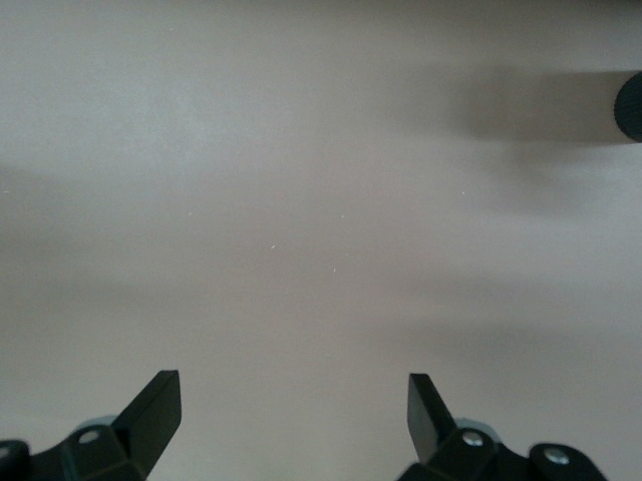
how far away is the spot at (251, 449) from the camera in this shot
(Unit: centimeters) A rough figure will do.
63 cm
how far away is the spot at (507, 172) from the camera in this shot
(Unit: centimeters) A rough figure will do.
55 cm
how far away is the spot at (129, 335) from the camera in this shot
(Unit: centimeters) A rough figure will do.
60 cm
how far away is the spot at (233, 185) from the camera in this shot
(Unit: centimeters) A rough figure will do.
56 cm
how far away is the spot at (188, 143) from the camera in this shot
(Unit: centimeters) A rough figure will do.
56 cm
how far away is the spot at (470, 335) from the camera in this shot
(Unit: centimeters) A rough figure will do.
58 cm
